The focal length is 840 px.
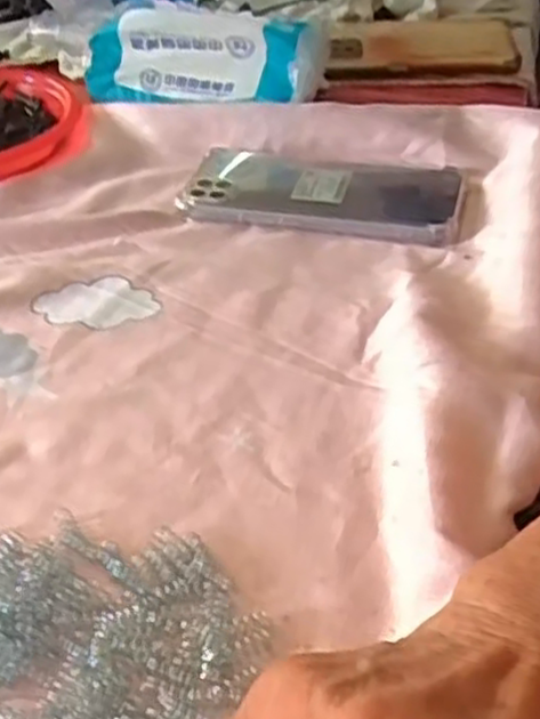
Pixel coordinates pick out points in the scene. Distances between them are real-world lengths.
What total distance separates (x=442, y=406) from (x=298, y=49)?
0.336 meters

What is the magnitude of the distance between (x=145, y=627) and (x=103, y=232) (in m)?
0.279

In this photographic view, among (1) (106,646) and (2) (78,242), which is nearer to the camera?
(1) (106,646)

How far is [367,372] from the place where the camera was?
1.271ft

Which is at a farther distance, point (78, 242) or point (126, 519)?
point (78, 242)

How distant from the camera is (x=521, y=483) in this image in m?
0.324

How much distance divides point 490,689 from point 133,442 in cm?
20.2

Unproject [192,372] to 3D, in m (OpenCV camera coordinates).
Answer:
(-0.037, 0.006, 0.395)

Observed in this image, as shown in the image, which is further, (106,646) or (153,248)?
(153,248)

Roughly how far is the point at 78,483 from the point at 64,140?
334 millimetres

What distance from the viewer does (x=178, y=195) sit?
20.60 inches

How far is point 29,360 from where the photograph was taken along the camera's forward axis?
406mm

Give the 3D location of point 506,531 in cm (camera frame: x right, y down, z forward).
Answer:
(8.5, 6.2, 30.6)

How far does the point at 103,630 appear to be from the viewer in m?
0.277

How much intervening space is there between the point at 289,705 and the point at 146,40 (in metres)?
0.528

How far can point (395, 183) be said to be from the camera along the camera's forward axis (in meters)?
0.539

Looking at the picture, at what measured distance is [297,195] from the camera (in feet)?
1.683

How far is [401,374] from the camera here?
37.5 cm

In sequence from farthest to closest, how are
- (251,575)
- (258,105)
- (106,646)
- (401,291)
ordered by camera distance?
(258,105), (401,291), (251,575), (106,646)

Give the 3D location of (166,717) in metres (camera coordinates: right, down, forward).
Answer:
(-0.033, 0.113, 0.255)

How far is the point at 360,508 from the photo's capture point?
32.6cm

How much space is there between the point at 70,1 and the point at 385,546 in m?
0.760

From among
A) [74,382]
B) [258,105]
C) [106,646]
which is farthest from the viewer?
[258,105]
